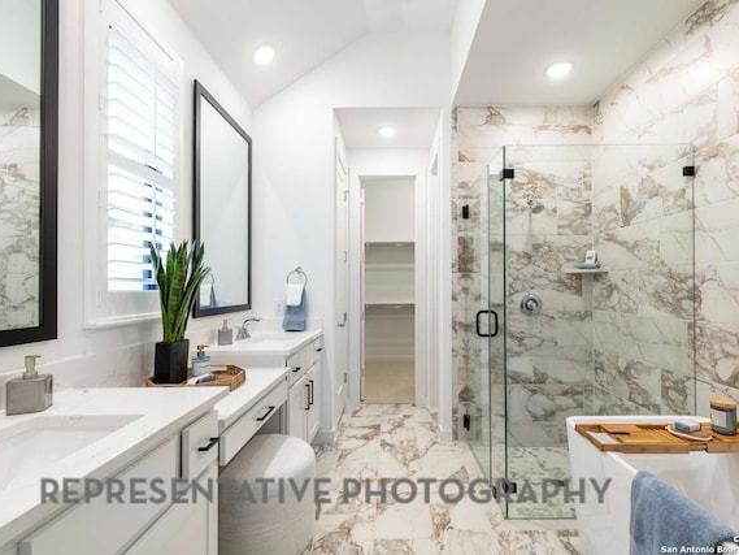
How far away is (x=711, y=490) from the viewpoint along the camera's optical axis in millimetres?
1443

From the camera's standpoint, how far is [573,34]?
1.97m

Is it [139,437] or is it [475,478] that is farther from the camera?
[475,478]

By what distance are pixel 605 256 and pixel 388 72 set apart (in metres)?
2.04

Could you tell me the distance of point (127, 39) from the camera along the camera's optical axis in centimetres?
164

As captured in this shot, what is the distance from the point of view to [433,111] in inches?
116

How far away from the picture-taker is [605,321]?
7.82ft

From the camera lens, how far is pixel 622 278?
2310 mm

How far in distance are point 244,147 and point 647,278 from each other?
8.95 ft

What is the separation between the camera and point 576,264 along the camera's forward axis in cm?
244

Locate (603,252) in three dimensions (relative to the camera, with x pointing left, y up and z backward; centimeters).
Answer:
(-150, 16, -242)

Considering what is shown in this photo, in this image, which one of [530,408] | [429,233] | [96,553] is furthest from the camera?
[429,233]

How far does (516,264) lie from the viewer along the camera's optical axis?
231 cm

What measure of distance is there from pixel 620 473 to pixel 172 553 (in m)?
1.41

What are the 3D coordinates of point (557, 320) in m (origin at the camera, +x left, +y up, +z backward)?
(-1.20, -0.27, -2.41)

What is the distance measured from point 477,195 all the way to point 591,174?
721 mm

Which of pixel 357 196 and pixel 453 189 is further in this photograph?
pixel 357 196

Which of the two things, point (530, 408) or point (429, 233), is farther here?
point (429, 233)

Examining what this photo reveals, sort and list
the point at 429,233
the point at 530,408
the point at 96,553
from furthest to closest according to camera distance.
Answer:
the point at 429,233, the point at 530,408, the point at 96,553

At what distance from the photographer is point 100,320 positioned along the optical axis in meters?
1.47

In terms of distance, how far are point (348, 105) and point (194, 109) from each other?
1173mm

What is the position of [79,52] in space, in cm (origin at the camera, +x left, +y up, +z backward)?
(100, 78, -140)

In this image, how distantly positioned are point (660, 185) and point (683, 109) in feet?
1.24
